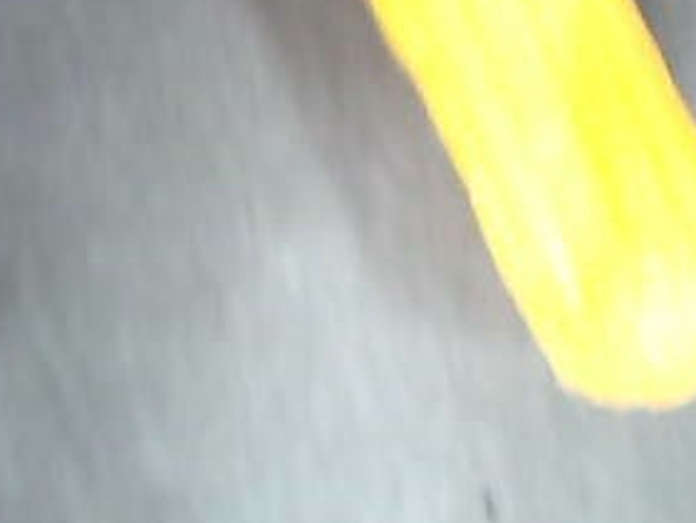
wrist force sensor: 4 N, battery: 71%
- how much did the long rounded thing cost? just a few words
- can't tell from the photo
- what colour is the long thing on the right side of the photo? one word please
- yellow
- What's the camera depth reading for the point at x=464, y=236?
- Maybe 22.9 cm.
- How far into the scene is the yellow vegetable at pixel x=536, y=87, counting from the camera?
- 19.4 cm.
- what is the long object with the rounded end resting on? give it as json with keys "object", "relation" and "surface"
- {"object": "long rounded object", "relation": "on", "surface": "grey surface"}
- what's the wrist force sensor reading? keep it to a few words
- 4 N
